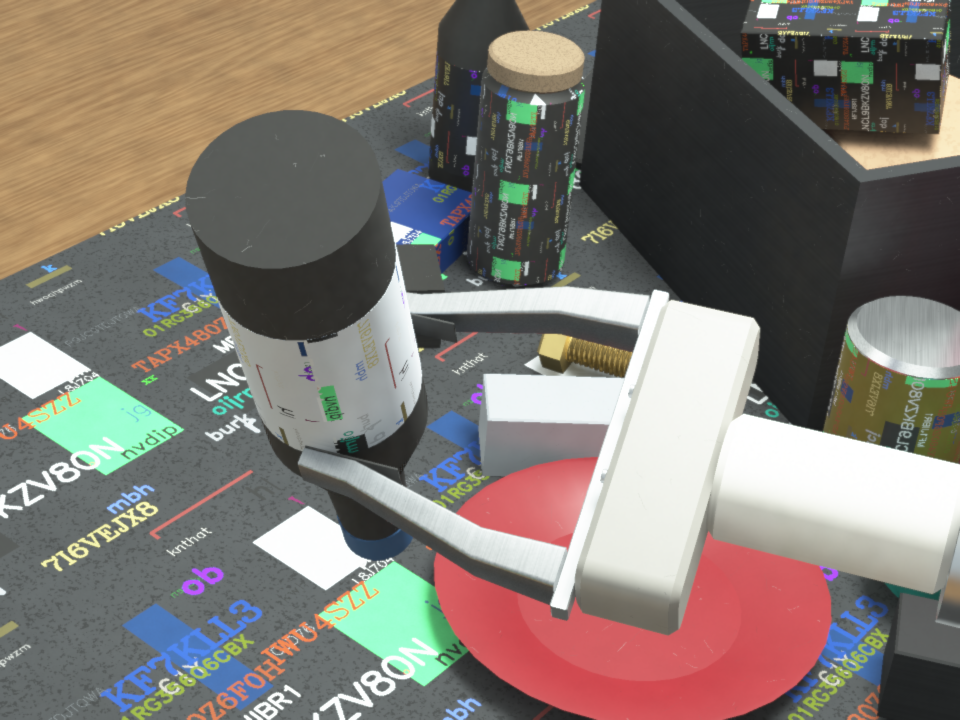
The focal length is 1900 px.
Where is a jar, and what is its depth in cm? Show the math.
Location: (525, 158)
Endpoints: (476, 153), (575, 164)
Apparent size = √((575 − 476)² + (164 − 153)²) = 100 px
Physical size ≈ 6.0 cm
Depth = focal length × physical size ÷ apparent size = 1900 × 6.0 ÷ 100 = 114.0 cm
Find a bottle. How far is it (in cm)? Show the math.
Location: (313, 297)
Endpoints: (226, 323), (403, 285)
Apparent size = √((403 − 226)² + (323 − 285)²) = 181 px
Physical size ≈ 5.8 cm
Depth = focal length × physical size ÷ apparent size = 1900 × 5.8 ÷ 181 = 60.9 cm
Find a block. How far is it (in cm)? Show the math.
Location: (542, 419)
Endpoints: (549, 461), (552, 376)
Apparent size = √((552 − 549)² + (461 − 376)²) = 85 px
Physical size ≈ 4.9 cm
Depth = focal length × physical size ÷ apparent size = 1900 × 4.9 ÷ 85 = 109.5 cm
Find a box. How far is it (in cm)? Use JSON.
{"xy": [854, 60], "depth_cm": 115.7}
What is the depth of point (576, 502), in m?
1.01
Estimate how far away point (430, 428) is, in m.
1.07
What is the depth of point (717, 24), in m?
1.27
